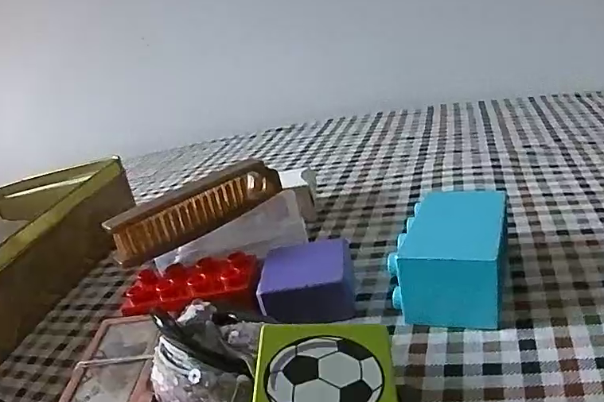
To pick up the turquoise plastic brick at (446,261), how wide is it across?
~4.2 cm
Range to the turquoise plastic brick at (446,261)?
~16.9 cm
